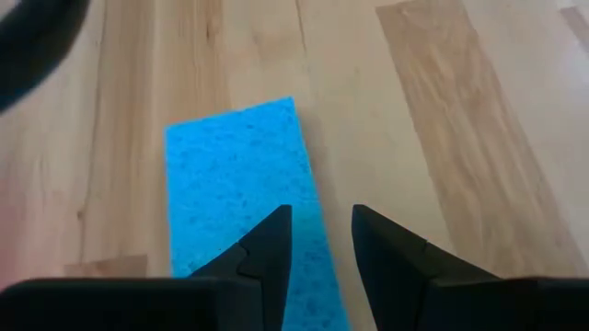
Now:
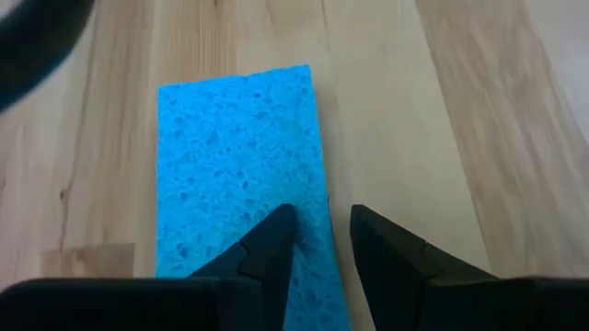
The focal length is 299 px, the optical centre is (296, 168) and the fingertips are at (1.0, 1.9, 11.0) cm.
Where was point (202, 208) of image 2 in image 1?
[207, 228]
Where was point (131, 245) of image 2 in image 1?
[144, 257]
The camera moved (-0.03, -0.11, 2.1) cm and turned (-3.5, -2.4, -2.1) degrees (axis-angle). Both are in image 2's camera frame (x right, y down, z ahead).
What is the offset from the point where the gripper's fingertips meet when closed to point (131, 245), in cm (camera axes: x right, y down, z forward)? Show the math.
Match in image 1: (144, 257)
Lens distortion: small
Without the rotation = (144, 257) rotated by (3.5, 2.4, 2.1) degrees = (159, 231)
Disparity in x = 159 - 131 = 28 px
Pixels from centre = 159 - 296 = -137 px
Depth = (focal length * move right - pixels from centre * move ahead) / disparity = (299 * (-0.03) - (-137) * 2.1) / 28 = (-8.97 - (-287.7)) / 28 = 278.73 / 28 = 10.0 cm
Right of the camera = (x - centre x) * depth / focal length = (131 - 296) * 10.0 / 299 = -5.5 cm
Down from the camera = (y - centre y) * depth / focal length = (245 - 168) * 10.0 / 299 = 2.6 cm
Offset = (right, down, depth) - fingertips = (-5.5, 2.6, 10.0) - (1.0, 1.9, 11.0) = (-6.5, 0.7, -1.0) cm
Between the fingers? no
